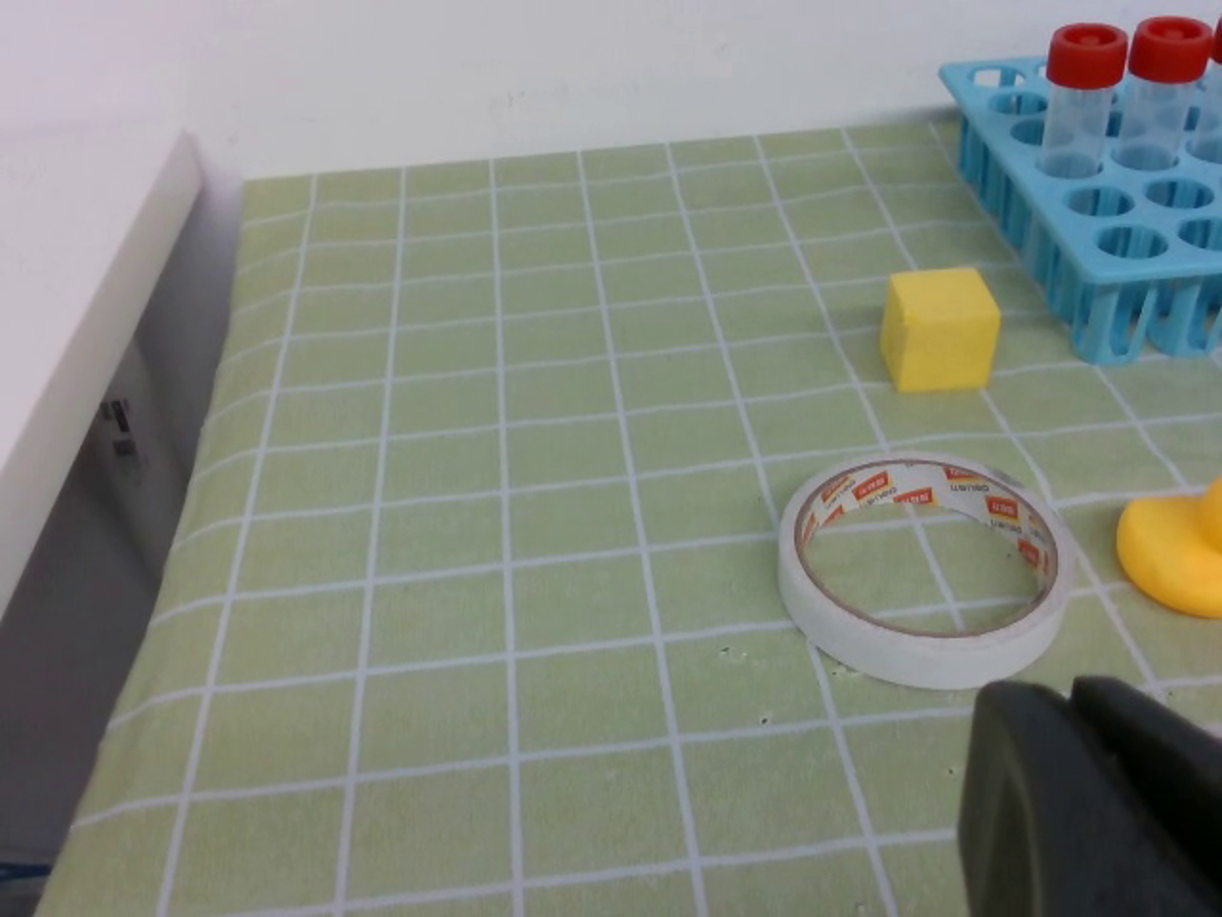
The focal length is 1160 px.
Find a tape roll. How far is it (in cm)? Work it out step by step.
Pixel: (884, 650)
Edge pixels: (781, 531), (1063, 607)
Apparent size = √((1063 − 781)² + (607 − 531)²) = 292 px
Physical size ≈ 9.0 cm
Depth = focal length × physical size / apparent size = 1160 × 9.0 / 292 = 35.8 cm
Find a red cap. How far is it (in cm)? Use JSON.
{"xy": [1089, 52], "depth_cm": 45.7}
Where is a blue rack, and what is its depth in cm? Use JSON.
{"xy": [1121, 243], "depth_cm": 46.6}
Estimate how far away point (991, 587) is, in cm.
38.8
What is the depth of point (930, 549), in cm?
40.3
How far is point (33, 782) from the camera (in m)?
0.647
